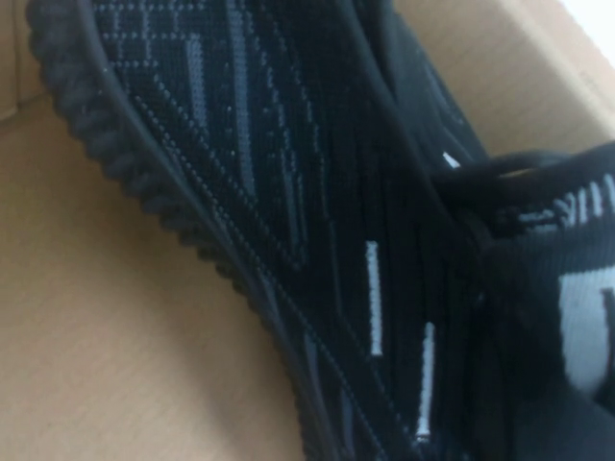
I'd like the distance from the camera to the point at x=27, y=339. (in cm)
19.6 cm
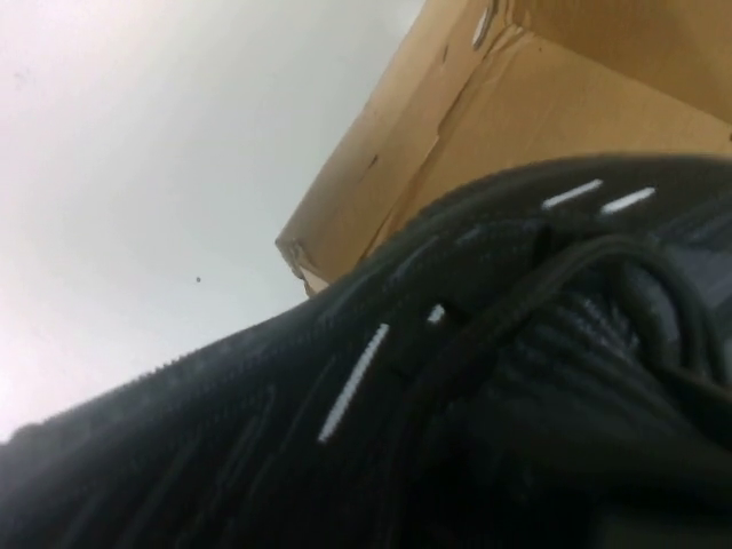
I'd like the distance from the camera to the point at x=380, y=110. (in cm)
26.9 cm
